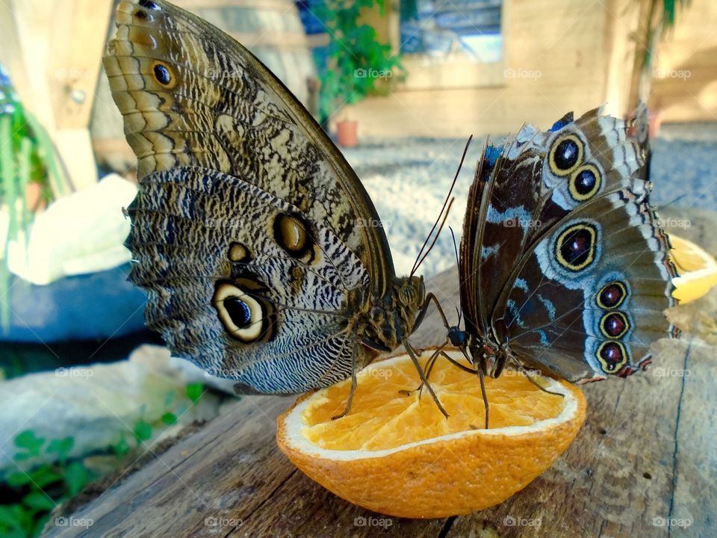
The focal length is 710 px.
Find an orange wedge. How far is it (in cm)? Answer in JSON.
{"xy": [429, 442], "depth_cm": 14.7}
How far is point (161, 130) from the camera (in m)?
0.17
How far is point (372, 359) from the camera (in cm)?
19.3
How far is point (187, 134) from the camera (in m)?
0.17
